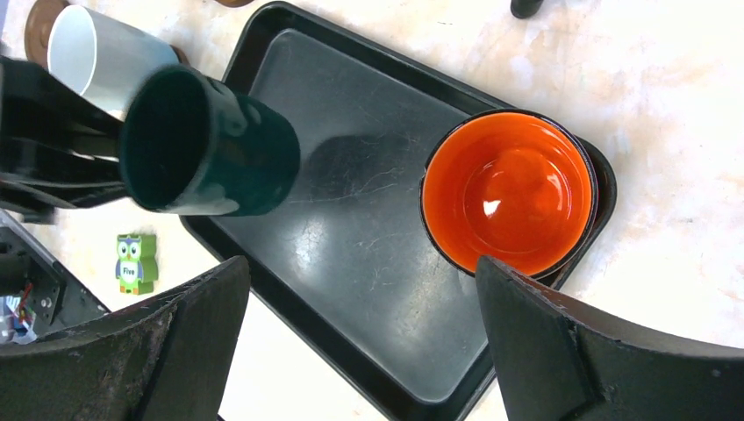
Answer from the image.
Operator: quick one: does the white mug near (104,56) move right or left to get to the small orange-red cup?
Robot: Right.
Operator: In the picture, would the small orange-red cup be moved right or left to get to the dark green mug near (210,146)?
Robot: Left.
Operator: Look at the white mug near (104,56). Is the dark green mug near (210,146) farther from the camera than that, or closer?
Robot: Closer.
